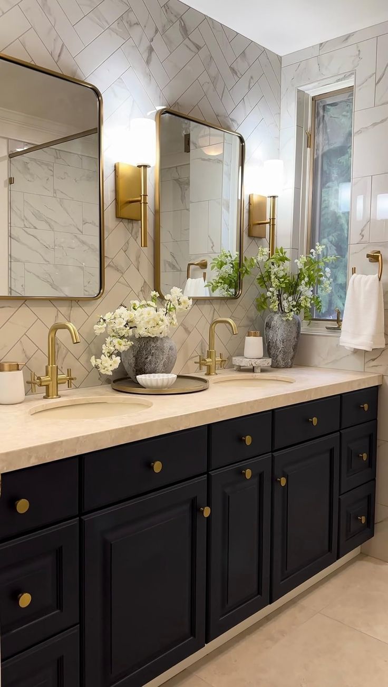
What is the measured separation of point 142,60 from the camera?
2.23 metres

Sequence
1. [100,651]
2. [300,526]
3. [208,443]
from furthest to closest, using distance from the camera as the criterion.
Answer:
[300,526]
[208,443]
[100,651]

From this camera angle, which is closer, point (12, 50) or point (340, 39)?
point (12, 50)

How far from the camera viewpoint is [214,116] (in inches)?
101

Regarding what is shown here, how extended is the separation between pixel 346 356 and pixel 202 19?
5.41 feet

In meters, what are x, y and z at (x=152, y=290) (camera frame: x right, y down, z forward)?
(-0.17, -0.22, 2.33)

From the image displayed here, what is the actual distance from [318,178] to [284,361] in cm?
97

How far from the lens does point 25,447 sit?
4.14 ft

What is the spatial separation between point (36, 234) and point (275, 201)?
1.39m

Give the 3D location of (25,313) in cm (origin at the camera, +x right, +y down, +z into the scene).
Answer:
(-57, -10, 191)

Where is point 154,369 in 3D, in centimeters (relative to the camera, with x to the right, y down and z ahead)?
(-15, 10, 213)

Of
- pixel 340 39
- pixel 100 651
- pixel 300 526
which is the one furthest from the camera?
pixel 340 39

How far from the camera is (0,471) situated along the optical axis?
1.23 meters

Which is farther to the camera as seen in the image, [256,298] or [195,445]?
[256,298]

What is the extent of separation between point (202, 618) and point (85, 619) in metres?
0.49

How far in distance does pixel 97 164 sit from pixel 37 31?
1.50ft

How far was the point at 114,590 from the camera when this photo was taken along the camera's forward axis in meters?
1.50

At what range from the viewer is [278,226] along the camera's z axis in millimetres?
2947

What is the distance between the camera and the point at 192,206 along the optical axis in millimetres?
2449

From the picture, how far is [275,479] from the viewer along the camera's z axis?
2.05 m

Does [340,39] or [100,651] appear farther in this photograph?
[340,39]

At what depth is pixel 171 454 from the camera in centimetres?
163

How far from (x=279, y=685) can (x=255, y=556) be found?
393 millimetres
